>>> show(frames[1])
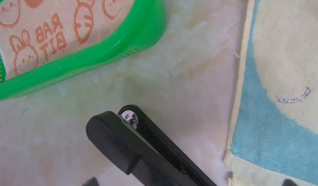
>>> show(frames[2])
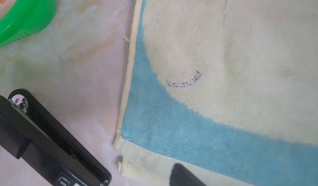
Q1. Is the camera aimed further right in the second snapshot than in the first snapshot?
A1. yes

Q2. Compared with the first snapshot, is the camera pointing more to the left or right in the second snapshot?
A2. right

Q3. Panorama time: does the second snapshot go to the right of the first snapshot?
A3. yes

